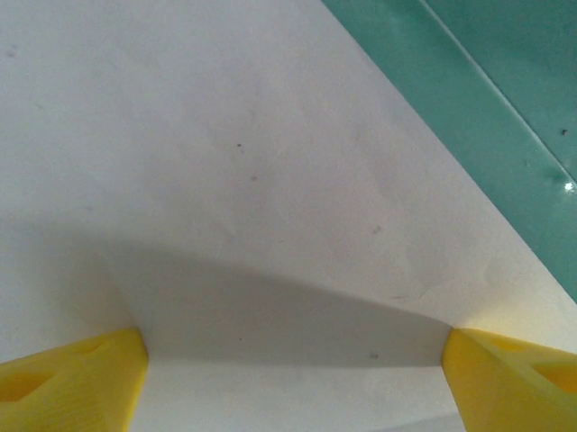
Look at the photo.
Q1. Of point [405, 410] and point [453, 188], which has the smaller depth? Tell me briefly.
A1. Point [453, 188], I think.

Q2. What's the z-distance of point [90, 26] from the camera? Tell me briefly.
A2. It's about 7.1 cm away.

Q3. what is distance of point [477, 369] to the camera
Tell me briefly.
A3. Approximately 7.9 cm.

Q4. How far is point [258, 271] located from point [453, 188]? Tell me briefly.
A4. I'd say 5.0 cm.

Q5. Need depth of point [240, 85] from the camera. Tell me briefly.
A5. About 7.5 cm from the camera.

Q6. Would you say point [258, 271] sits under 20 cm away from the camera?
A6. Yes

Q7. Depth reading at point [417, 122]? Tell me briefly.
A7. 7.7 cm or so.

